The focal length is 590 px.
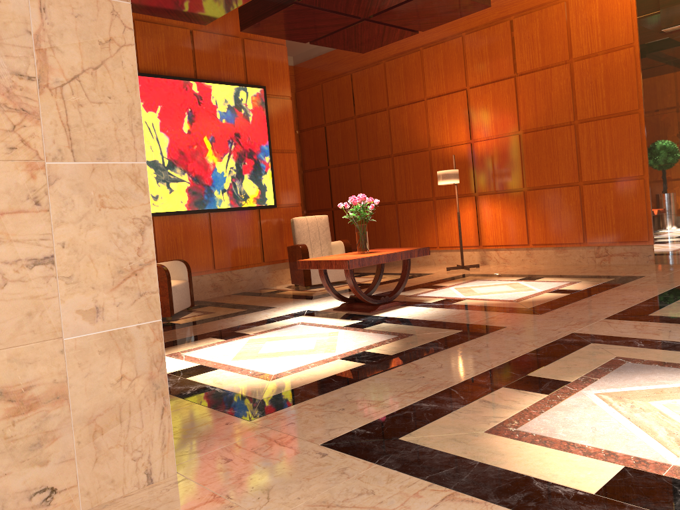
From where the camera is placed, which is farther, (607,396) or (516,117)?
(516,117)

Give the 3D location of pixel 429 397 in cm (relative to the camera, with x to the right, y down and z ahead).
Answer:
(44, 82, 289)

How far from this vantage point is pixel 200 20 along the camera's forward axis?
6.70 metres

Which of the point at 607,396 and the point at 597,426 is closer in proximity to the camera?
the point at 597,426

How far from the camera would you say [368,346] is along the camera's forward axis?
4128 millimetres

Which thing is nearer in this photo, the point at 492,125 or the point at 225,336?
the point at 225,336

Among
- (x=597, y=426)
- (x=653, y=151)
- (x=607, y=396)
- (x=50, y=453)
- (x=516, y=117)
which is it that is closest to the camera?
(x=50, y=453)

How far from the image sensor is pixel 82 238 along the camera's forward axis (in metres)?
2.04

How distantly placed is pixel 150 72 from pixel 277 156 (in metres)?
2.13

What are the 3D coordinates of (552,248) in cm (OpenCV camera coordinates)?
(292, 23, 811)

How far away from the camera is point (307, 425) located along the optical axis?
265 centimetres

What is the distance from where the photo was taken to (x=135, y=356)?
2155 millimetres

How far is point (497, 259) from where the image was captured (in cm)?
875

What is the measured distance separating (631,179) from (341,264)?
4206 millimetres

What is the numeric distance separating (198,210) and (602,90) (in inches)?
210

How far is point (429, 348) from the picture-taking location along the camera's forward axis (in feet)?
12.8

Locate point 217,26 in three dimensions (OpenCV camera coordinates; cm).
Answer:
(-166, -278, 799)

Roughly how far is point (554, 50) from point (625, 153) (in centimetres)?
169

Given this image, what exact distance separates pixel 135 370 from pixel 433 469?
3.72ft

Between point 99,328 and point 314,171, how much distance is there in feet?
31.3

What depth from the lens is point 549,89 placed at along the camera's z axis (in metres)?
7.90

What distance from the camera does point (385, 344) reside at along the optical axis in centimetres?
412

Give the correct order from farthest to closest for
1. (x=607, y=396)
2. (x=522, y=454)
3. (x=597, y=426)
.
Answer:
1. (x=607, y=396)
2. (x=597, y=426)
3. (x=522, y=454)
